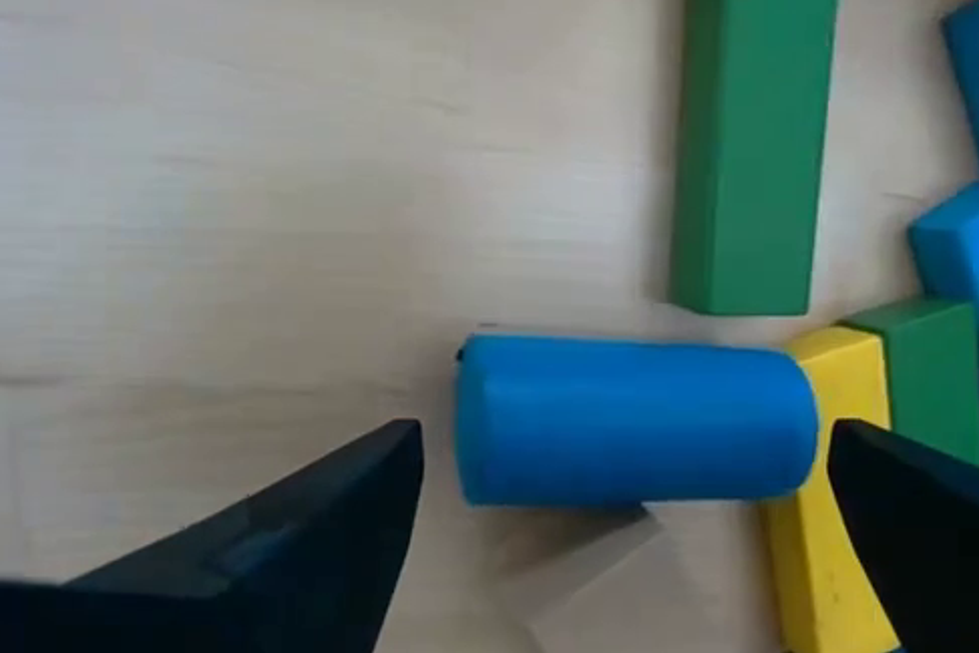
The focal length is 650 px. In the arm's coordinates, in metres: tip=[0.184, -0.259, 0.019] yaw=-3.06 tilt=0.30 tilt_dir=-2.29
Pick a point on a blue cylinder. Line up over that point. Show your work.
Blue cylinder: pixel (636, 422)
Where the gripper would land: (630, 449)
Gap right in the picture ≈ 0.000 m
Gap up in the picture ≈ 0.005 m
Picture right, in the arm's axes = (cos(yaw), sin(yaw)) = (cos(-3.06), sin(-3.06)) = (-0.997, -0.082)
Picture up, in the arm's axes = (-sin(yaw), cos(yaw)) = (0.082, -0.997)
Move = gap right × picture right + gap up × picture up = 0.000 × (-0.997, -0.082) + 0.005 × (0.082, -0.997) = (0.000, -0.005) m
New position = tip + move = (0.184, -0.259) + (0.000, -0.005) = (0.184, -0.264) m
Distance to move = √(0.000² + (-0.005)²) = 0.005 m
Lined up already (within 0.02 m)? 0.005 < 0.02, so yes
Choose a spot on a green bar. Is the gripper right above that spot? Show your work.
Green bar: pixel (750, 143)
Where the gripper would land: (630, 449)
Gap right in the picture ≈ 0.026 m
Gap up in the picture ≈ 0.052 m
Picture right, in the arm's axes = (cos(yaw), sin(yaw)) = (cos(-3.06), sin(-3.06)) = (-0.997, -0.082)
Picture up, in the arm's axes = (-sin(yaw), cos(yaw)) = (0.082, -0.997)
Move = gap right × picture right + gap up × picture up = 0.026 × (-0.997, -0.082) + 0.052 × (0.082, -0.997) = (-0.022, -0.054) m
New position = tip + move = (0.184, -0.259) + (-0.022, -0.054) = (0.162, -0.313) m
Distance to move = √((-0.022)² + (-0.054)²) = 0.058 m
Lined up (within 0.02 m)? 0.058 ≥ 0.02, so no
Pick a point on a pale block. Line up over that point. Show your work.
Pale block: pixel (602, 603)
Where the gripper would land: (630, 449)
Gap right in the picture ≈ -0.004 m
Gap up in the picture ≈ -0.029 m
Picture right, in the arm's axes = (cos(yaw), sin(yaw)) = (cos(-3.06), sin(-3.06)) = (-0.997, -0.082)
Picture up, in the arm's axes = (-sin(yaw), cos(yaw)) = (0.082, -0.997)
Move = gap right × picture right + gap up × picture up = -0.004 × (-0.997, -0.082) + (-0.029) × (0.082, -0.997) = (0.002, 0.029) m
New position = tip + move = (0.184, -0.259) + (0.002, 0.029) = (0.186, -0.230) m
Distance to move = √(0.002² + 0.029²) = 0.029 m
Lined up already (within 0.02 m)? 0.029 ≥ 0.02, so no
